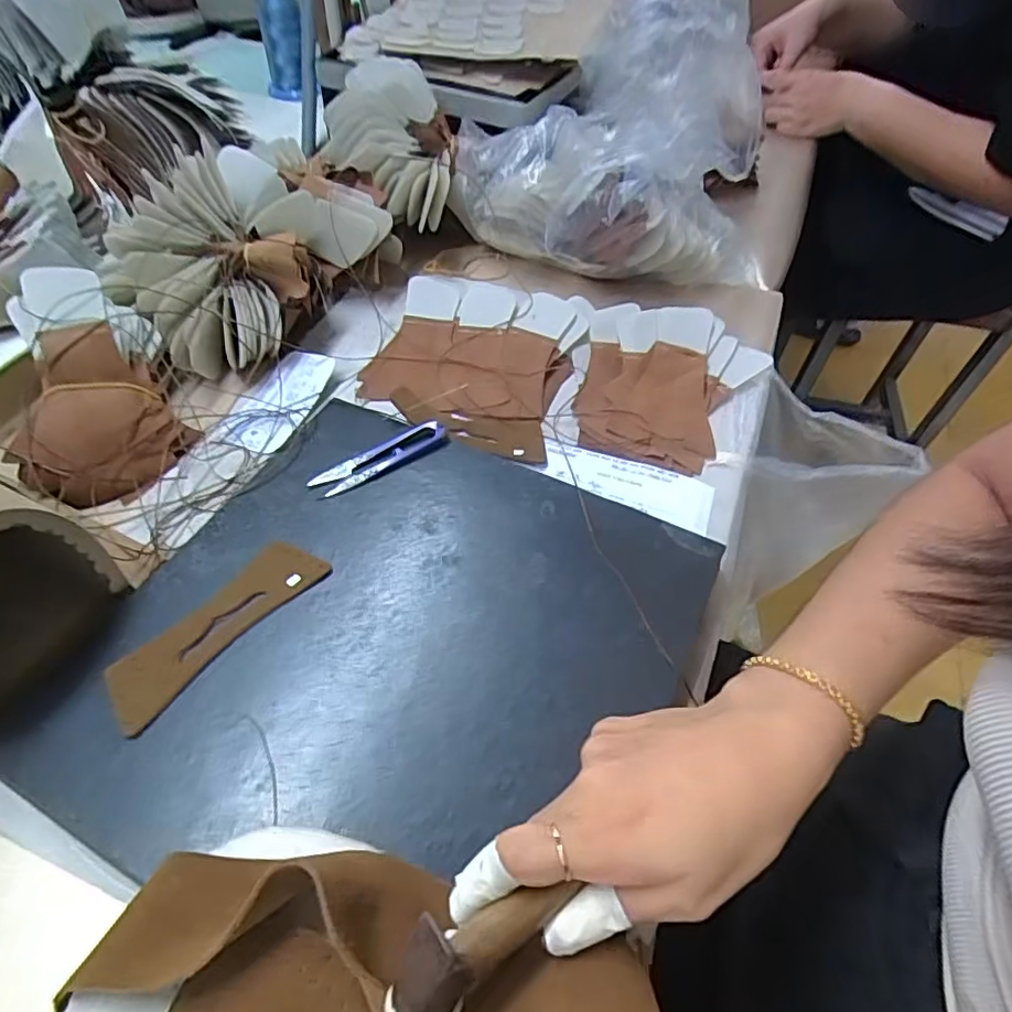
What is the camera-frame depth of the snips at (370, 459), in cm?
43.4
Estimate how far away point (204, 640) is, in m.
0.356
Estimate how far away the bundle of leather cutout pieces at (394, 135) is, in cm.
61.6
